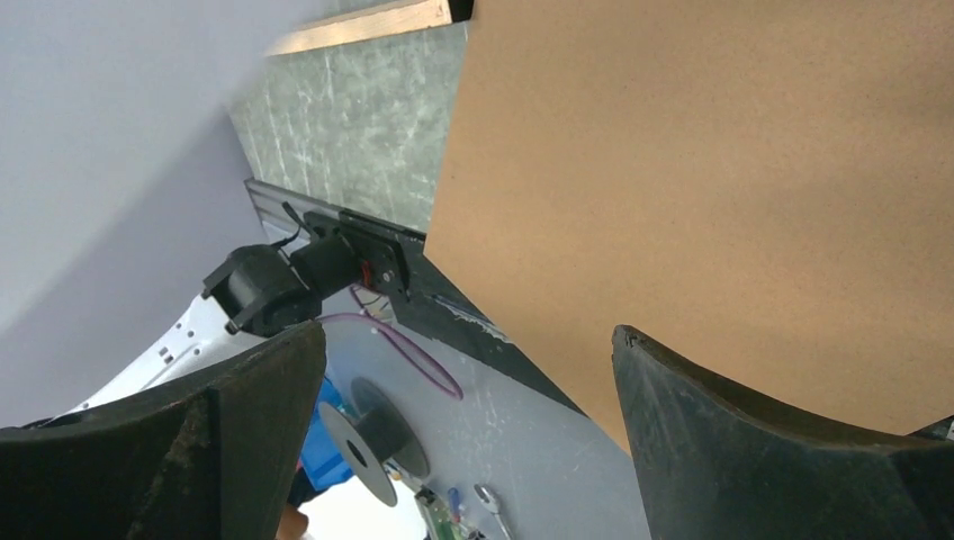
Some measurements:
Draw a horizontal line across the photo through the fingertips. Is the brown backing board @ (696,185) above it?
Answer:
yes
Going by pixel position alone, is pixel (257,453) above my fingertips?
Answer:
no
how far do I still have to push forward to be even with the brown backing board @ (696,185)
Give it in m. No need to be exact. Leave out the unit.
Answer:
0.10
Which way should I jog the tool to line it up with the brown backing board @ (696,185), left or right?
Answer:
right
